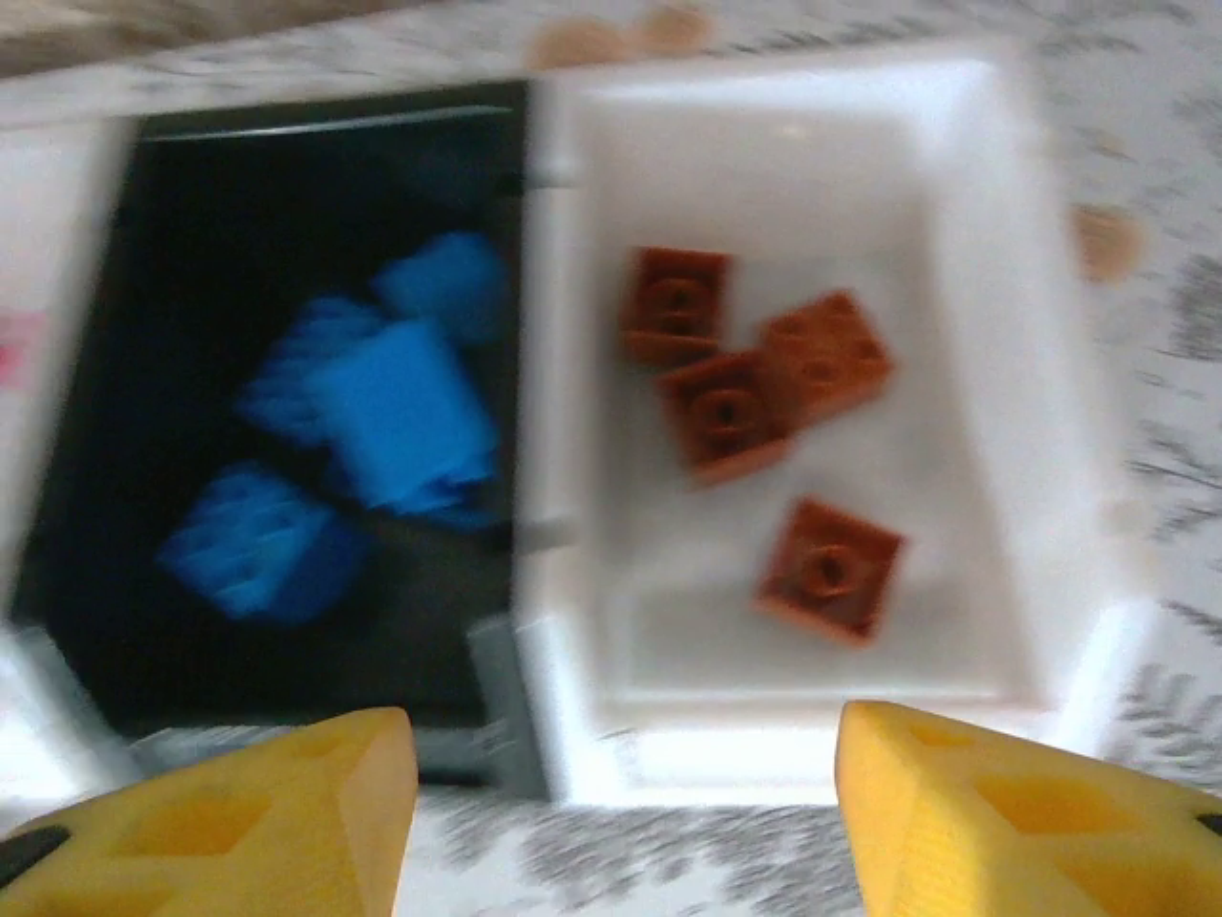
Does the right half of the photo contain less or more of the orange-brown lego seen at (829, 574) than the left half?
More

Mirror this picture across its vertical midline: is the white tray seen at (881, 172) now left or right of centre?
Left

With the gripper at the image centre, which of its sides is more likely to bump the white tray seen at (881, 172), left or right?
Right

